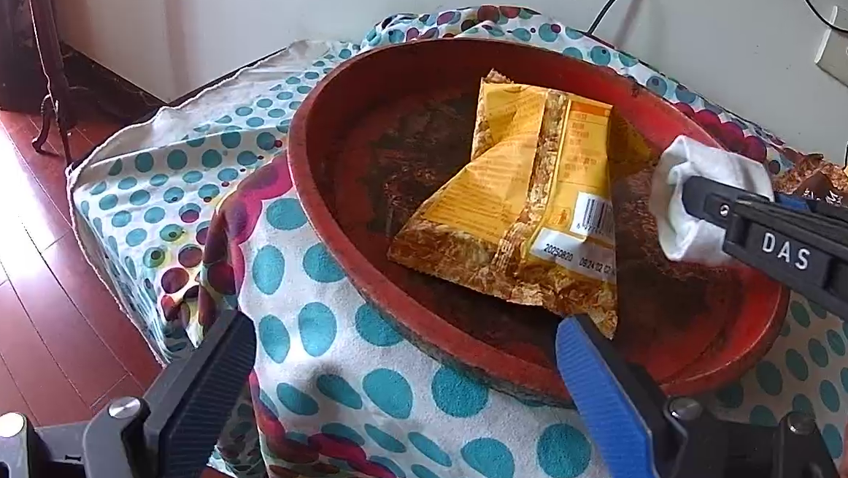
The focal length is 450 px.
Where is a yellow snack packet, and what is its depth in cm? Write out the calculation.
Position in the image: (523, 227)
Opposite edges: (499, 297), (568, 93)
Span in the image = √((568 - 499)² + (297 - 93)²) = 215 px
Physical span ≈ 10.3 cm
Distance = focal length · physical span / span in the image = 450 · 10.3 / 215 = 21.6 cm
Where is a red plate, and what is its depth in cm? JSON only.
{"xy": [382, 131], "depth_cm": 30.7}
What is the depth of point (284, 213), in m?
0.233
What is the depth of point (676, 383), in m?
0.137
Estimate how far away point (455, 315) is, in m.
0.200
